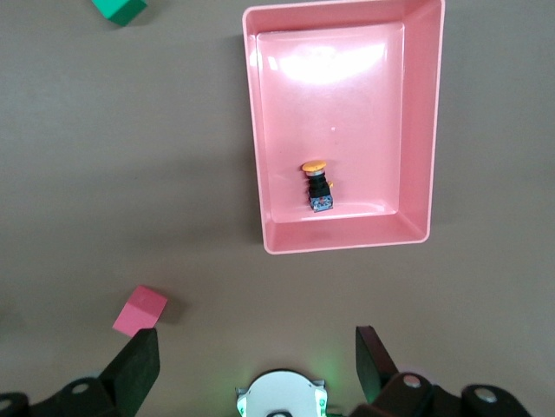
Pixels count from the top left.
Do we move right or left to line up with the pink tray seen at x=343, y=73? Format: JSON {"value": "right"}
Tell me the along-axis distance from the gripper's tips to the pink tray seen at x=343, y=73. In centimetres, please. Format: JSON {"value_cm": 36.6}
